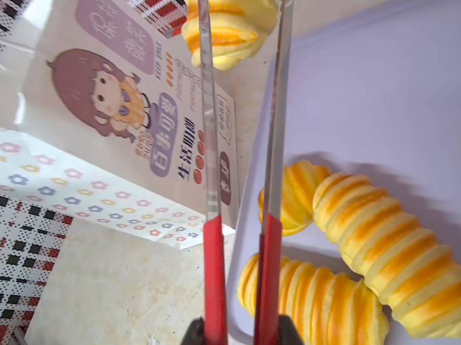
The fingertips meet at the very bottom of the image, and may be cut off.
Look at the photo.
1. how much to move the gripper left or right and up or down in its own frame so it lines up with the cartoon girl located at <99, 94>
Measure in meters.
left: 0.117 meters, up: 0.023 meters
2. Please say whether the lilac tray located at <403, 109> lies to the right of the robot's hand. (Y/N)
Y
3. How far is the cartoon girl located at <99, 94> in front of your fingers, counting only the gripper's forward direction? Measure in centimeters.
19.9 centimeters
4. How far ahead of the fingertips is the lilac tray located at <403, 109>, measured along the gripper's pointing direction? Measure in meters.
0.237 meters
